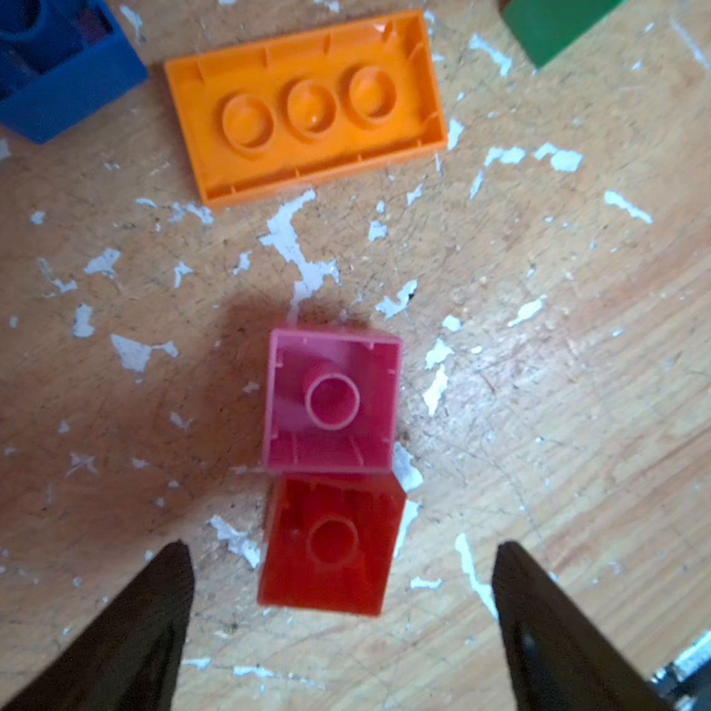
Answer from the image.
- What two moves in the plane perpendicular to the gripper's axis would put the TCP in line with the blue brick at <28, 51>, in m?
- left 0.065 metres, up 0.097 metres
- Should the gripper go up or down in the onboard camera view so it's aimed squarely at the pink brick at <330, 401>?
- up
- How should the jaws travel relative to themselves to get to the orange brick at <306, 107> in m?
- left 0.009 metres, up 0.087 metres, forward 0.055 metres
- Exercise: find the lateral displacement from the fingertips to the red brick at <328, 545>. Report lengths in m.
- left 0.003 metres
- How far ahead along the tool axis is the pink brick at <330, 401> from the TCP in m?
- 0.023 metres
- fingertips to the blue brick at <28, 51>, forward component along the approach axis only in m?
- 0.040 metres
